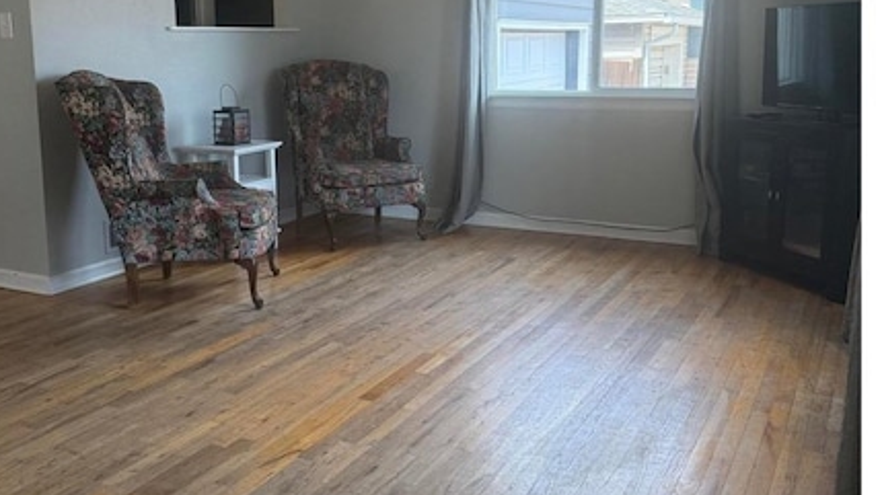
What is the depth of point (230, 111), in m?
4.754
